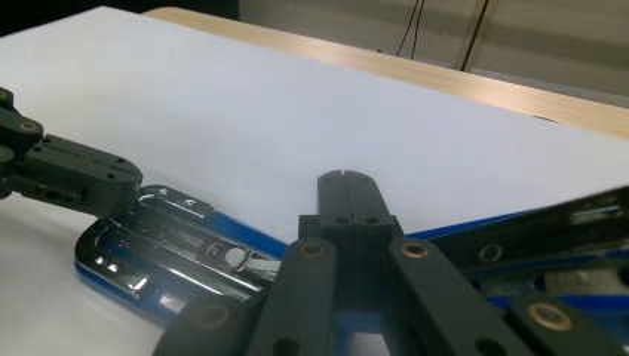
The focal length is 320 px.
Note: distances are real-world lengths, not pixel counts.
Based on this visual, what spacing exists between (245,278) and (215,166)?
0.340ft

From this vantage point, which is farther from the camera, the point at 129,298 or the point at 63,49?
the point at 63,49

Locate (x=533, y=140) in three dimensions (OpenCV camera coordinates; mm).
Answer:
(163, -28, 239)

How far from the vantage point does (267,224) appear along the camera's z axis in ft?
0.58

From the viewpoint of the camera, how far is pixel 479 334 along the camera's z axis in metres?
0.05

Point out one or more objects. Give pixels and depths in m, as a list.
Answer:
- chrome staple channel [171, 238]: 0.147 m

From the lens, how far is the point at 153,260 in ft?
0.45

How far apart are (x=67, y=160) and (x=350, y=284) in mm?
122

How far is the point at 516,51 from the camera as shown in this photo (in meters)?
1.21

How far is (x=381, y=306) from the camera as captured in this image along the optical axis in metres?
0.08

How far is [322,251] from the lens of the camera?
0.07 m

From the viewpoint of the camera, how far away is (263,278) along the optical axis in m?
0.12

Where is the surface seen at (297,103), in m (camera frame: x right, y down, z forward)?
(-0.014, -0.062, 0.268)

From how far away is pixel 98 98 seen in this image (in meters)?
0.27

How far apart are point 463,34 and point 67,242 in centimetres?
141.1

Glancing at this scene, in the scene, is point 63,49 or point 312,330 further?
point 63,49

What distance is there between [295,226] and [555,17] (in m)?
1.38

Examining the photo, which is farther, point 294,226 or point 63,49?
point 63,49
